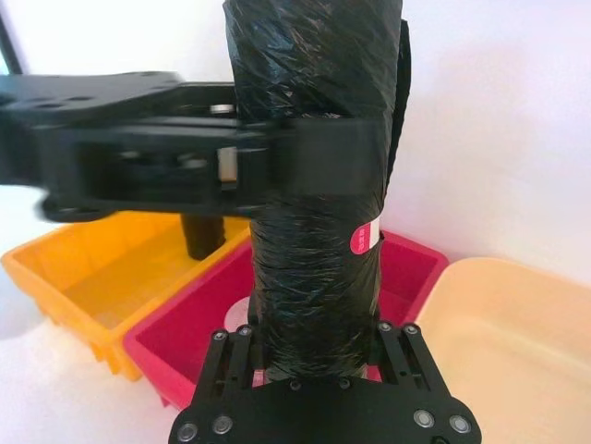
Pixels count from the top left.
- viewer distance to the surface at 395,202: 39.5 cm
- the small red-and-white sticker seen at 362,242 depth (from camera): 11.8 cm
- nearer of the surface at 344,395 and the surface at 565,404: The surface at 344,395
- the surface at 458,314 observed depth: 35.3 cm
